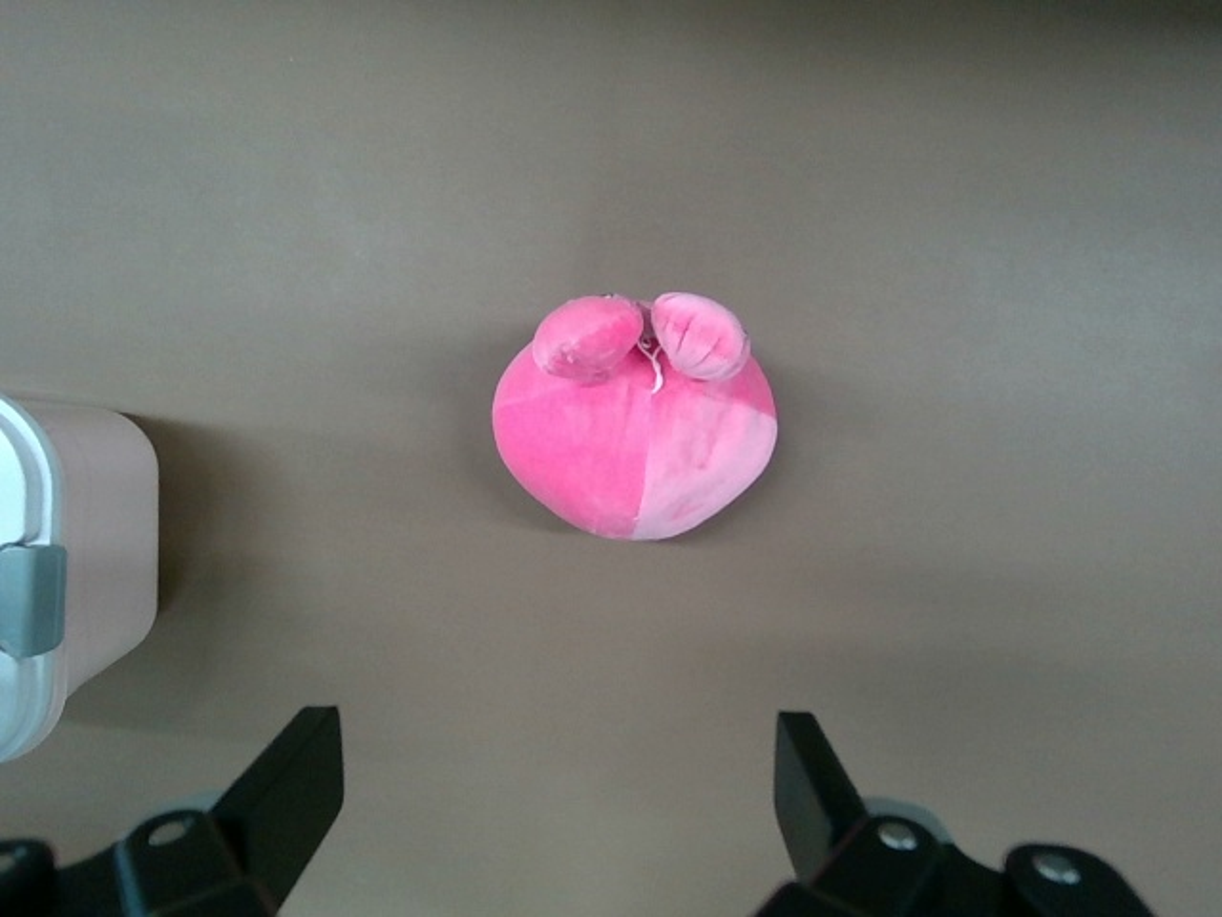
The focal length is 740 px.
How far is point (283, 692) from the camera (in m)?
0.591
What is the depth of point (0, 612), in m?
0.359
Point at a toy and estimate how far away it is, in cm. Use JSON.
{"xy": [634, 415], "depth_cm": 41.1}
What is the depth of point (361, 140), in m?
0.537
